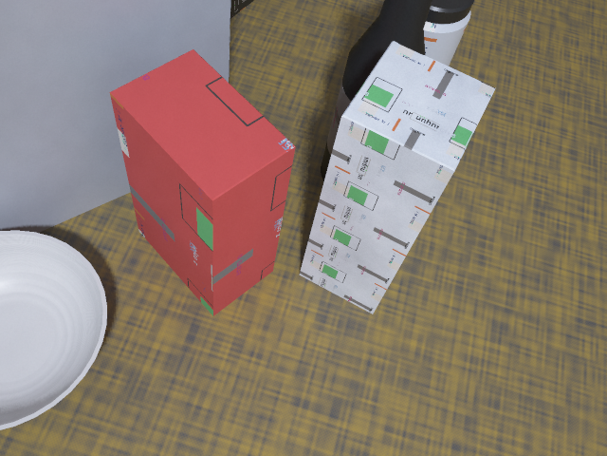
Please tell me the depth of the box at x=389, y=171 as seen from the camera. I need it in m. Roughly is fine.
Answer: I'd say 0.36 m.
Is pixel x=211, y=58 nearer the camera than pixel x=204, y=225, or is it the reverse?
Answer: Pixel x=204, y=225 is nearer.
distance camera pixel x=302, y=192
I need it in m. Roughly is fine.
Answer: It's 0.56 m away.
Based on this photo, what's the distance between pixel x=172, y=239 and the box at x=389, y=171 in m? Roughly is fine.
Answer: Somewhere around 0.18 m.
What's the camera's distance to pixel x=172, y=239 in m? Roughly is fine.
Answer: Depth: 0.45 m.
